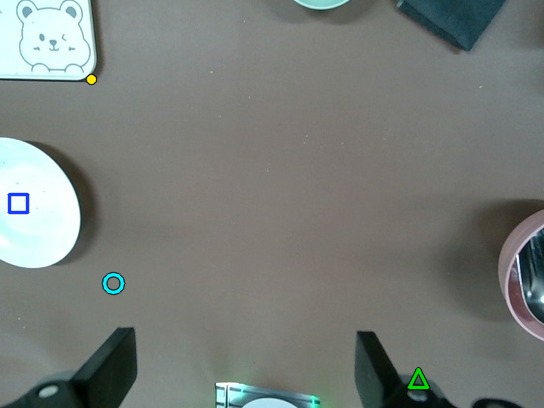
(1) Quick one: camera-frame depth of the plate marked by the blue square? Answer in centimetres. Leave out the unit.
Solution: 64.4
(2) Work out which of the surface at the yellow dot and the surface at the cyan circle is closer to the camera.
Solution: surface at the yellow dot
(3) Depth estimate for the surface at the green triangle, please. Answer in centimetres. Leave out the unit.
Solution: 63.9
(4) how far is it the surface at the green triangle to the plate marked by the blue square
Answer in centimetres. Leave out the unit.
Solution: 75.6
